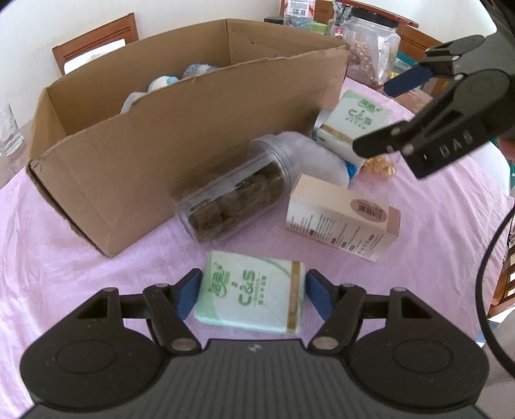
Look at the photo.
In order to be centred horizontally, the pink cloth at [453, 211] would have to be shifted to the left.
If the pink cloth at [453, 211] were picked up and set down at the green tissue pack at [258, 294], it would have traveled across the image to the left.
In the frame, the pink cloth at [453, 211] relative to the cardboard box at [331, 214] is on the right.
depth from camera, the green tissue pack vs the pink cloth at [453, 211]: closer
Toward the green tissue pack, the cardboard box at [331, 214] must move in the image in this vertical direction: down.
